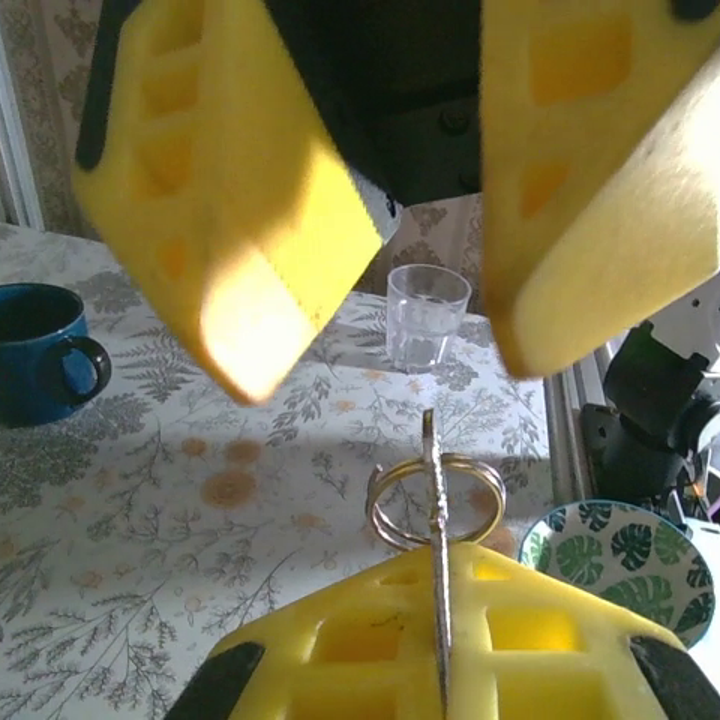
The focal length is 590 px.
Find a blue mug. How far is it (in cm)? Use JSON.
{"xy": [18, 353], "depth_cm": 41.5}
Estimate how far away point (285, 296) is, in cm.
8.5
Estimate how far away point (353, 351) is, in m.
0.621
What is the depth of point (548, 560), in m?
0.409
